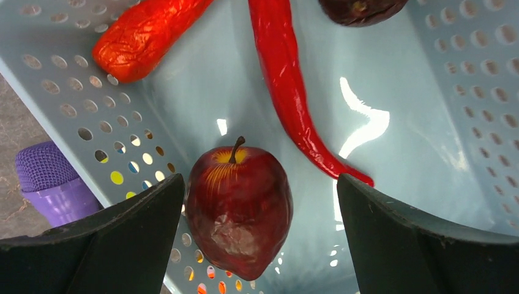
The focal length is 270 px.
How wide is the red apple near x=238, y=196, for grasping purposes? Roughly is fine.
3 in
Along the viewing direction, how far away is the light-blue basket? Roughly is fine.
7 in
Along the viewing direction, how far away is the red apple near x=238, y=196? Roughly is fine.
6 in
